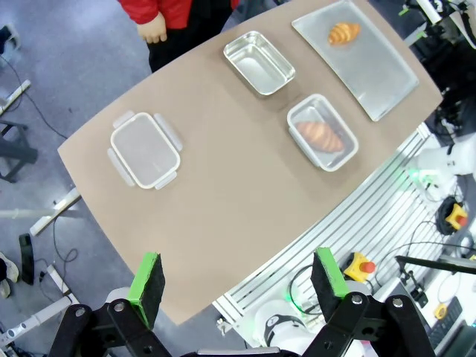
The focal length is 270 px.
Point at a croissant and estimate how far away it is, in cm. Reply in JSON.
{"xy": [317, 134], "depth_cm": 67.2}
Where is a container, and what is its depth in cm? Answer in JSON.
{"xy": [263, 68], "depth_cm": 72.4}
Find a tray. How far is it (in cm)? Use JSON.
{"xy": [367, 63], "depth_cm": 76.1}
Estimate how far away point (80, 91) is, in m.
1.556
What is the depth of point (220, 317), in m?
1.469
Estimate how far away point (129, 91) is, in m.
0.685
